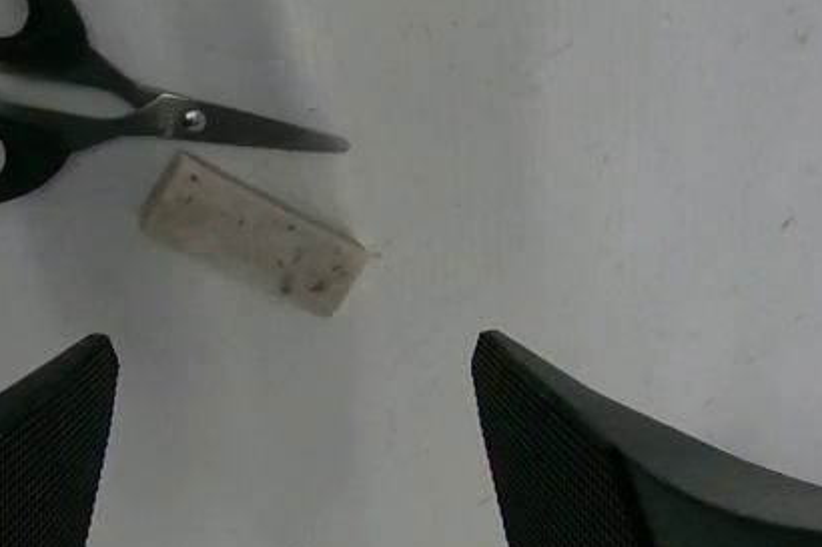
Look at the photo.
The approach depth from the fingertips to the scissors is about 50 mm.
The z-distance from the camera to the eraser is 187 mm.
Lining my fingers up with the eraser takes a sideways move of 10 mm left.
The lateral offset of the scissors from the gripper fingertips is 53 mm left.
